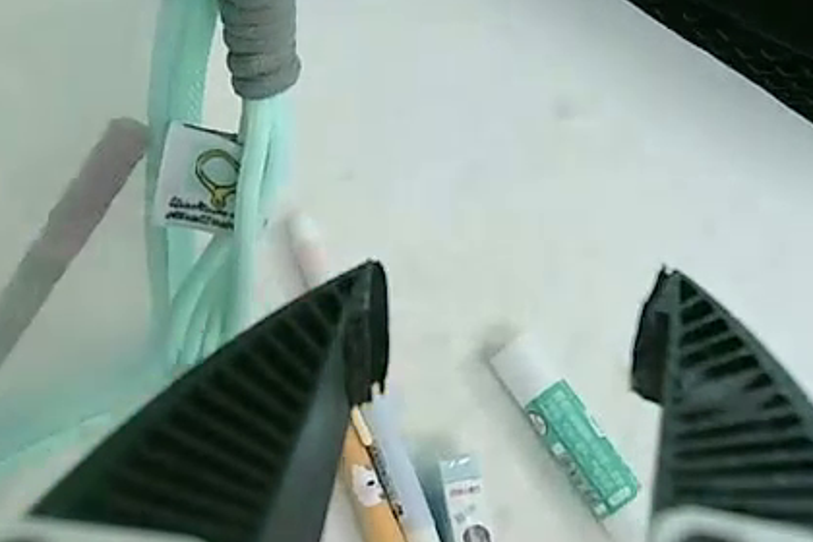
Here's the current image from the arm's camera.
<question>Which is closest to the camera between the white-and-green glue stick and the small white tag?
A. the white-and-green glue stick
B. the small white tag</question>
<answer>B.</answer>
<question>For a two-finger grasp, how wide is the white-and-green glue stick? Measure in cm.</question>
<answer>2.0 cm</answer>
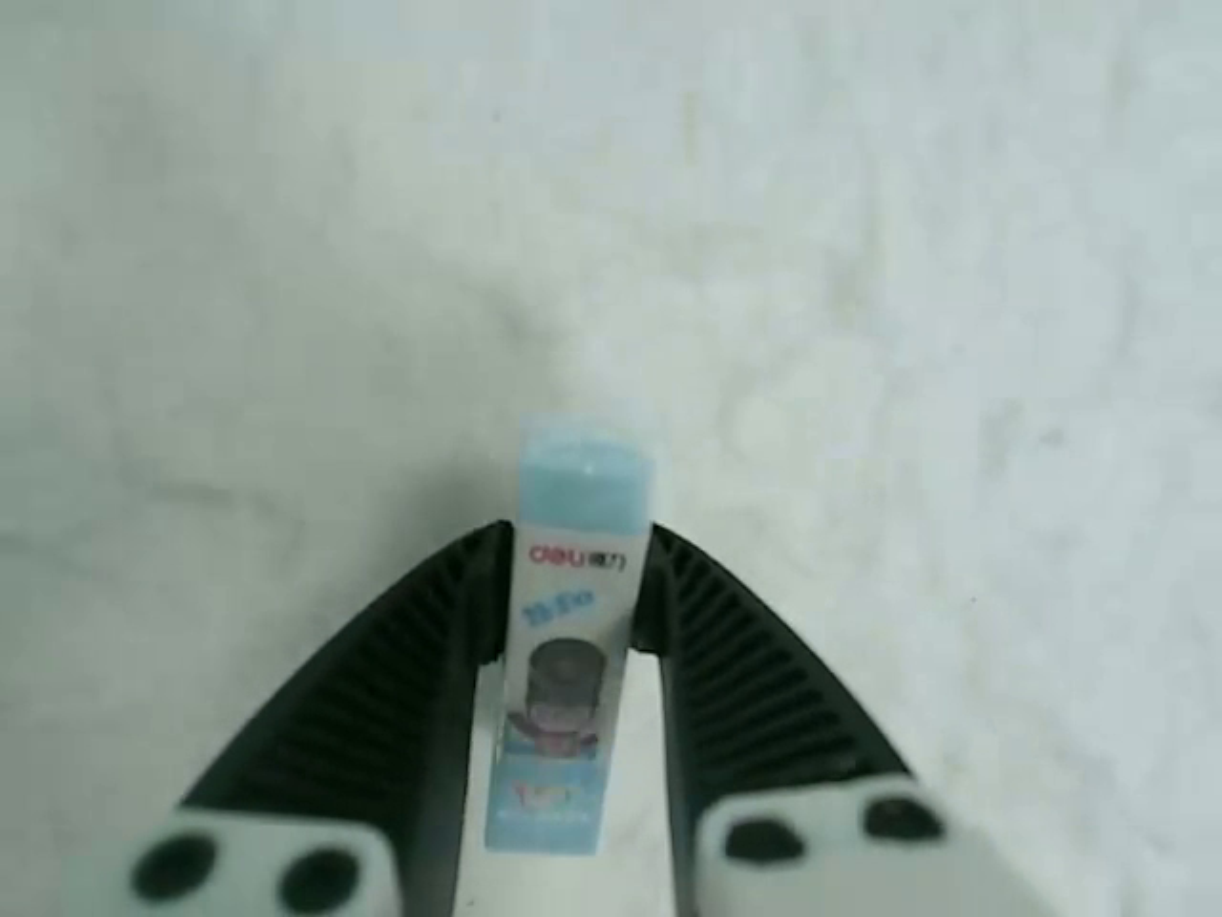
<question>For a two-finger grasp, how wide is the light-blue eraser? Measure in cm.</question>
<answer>1.7 cm</answer>
